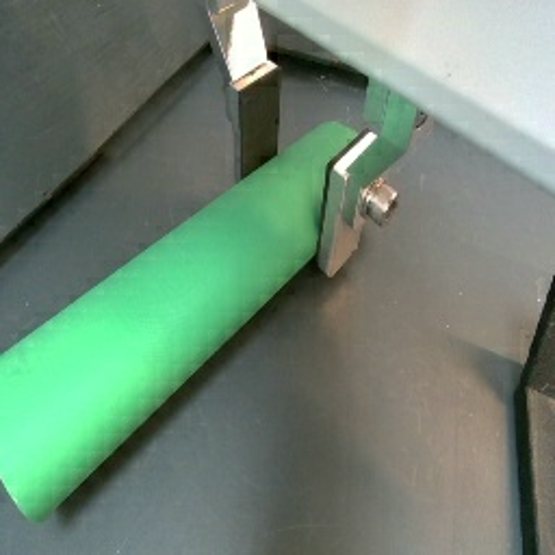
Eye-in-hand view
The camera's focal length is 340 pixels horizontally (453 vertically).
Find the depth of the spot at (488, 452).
4.4 in
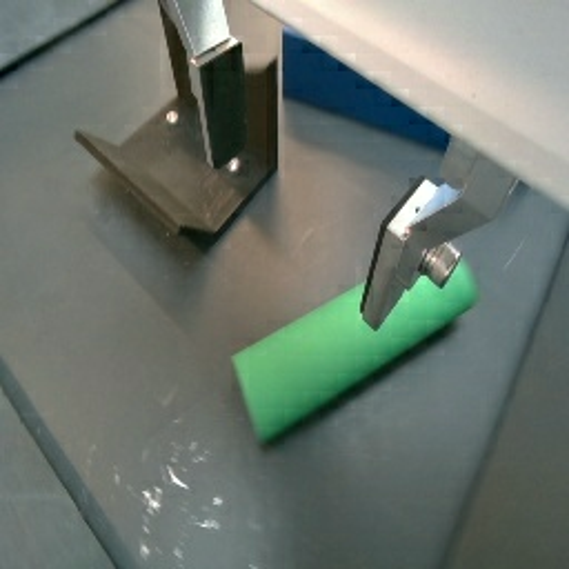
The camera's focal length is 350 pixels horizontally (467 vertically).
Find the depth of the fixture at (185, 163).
11.5 in
